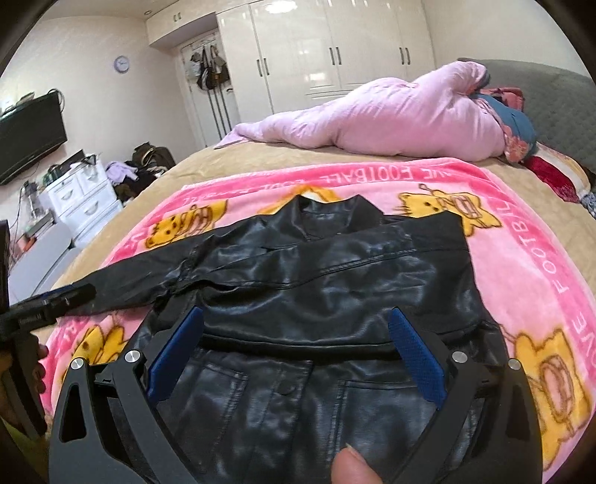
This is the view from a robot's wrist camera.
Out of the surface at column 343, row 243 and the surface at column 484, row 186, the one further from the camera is the surface at column 484, row 186.
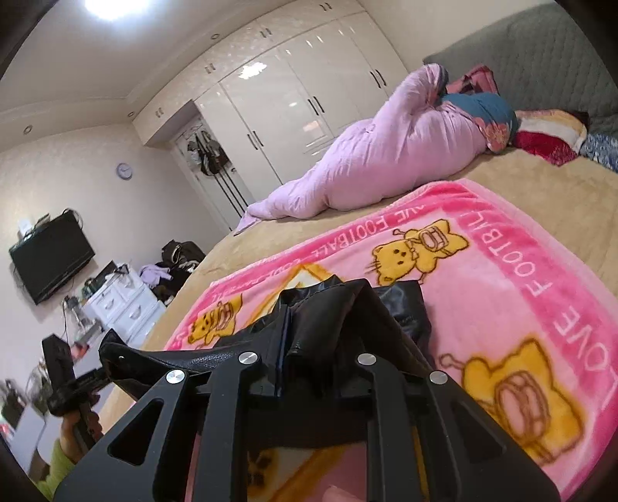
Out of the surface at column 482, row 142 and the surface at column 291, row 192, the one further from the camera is the surface at column 291, row 192.
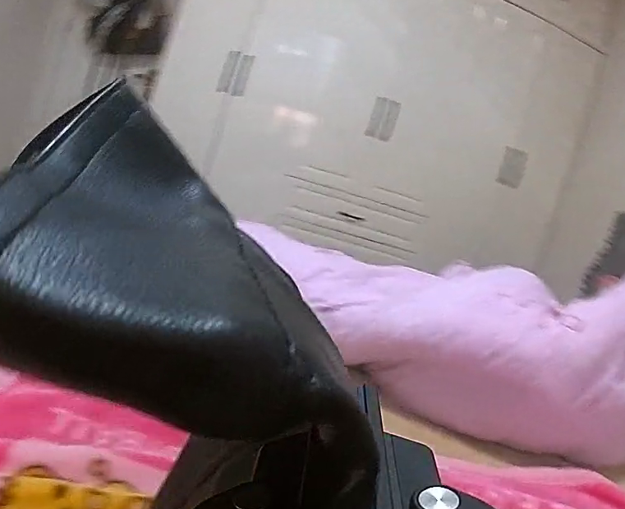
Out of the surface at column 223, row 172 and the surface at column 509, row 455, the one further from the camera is the surface at column 223, row 172.
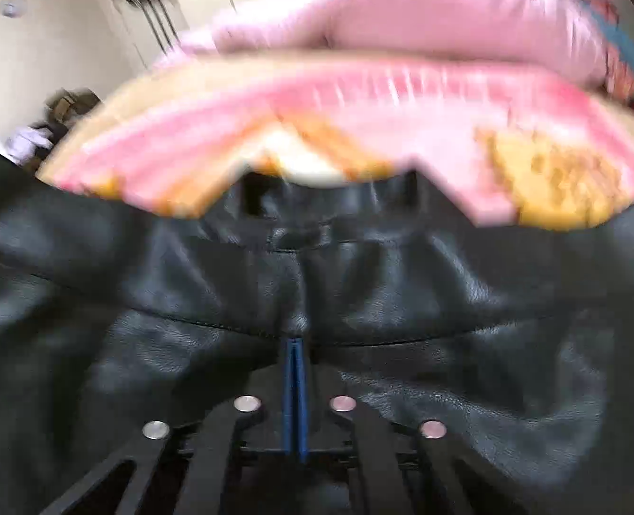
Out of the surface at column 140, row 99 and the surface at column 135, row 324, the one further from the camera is the surface at column 140, row 99.
